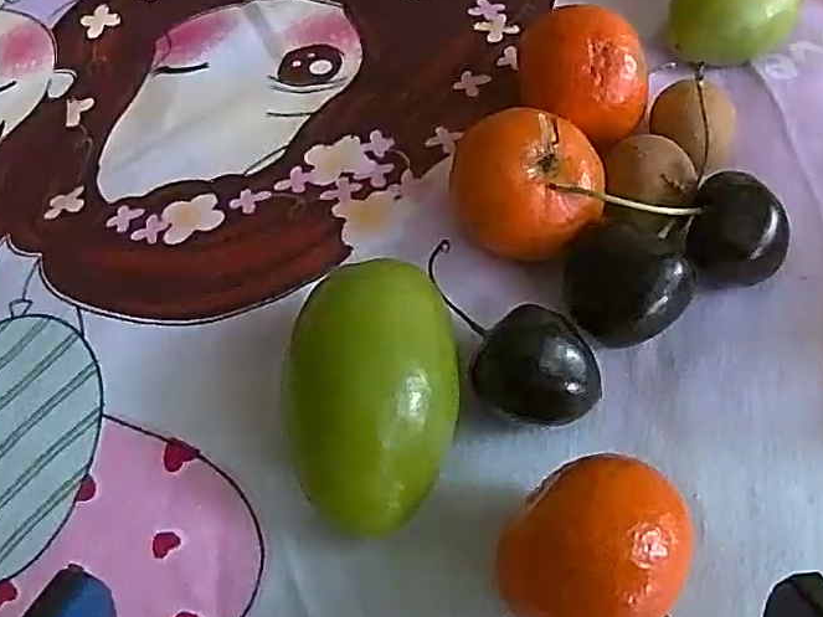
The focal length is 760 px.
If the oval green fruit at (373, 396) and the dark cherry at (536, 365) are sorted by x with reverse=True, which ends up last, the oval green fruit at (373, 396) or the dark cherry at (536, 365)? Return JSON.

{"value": "the oval green fruit"}

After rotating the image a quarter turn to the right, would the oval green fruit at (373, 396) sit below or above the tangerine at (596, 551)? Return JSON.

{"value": "above"}

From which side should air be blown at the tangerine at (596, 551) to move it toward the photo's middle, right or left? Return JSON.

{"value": "right"}

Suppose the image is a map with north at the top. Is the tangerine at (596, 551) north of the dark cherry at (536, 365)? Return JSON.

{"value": "no"}

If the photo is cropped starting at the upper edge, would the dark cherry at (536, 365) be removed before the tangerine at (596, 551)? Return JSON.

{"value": "yes"}

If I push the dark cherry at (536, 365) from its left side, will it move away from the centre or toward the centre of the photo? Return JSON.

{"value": "away from the centre"}

